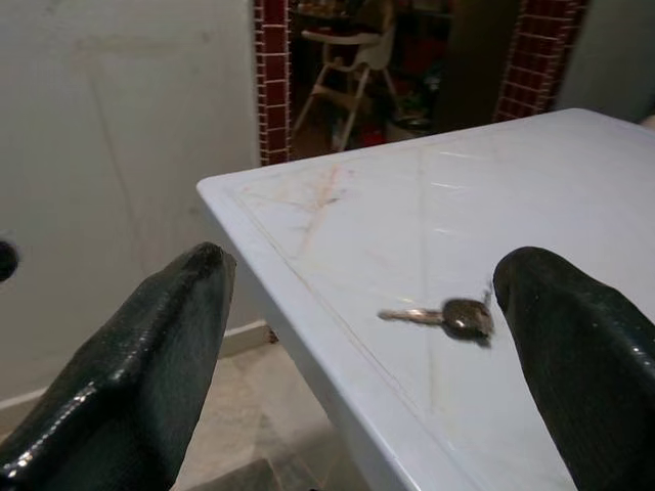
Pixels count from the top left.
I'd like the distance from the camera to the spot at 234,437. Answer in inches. Somewhere near 37.2 in.
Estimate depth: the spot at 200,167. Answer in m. Estimated at 0.875 m.
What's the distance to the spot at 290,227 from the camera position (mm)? Looks like 401 mm.
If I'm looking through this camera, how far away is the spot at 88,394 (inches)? 2.2 in, roughly.
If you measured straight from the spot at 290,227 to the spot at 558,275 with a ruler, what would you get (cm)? It comes to 33.0 cm.
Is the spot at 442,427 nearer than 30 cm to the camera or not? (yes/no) yes
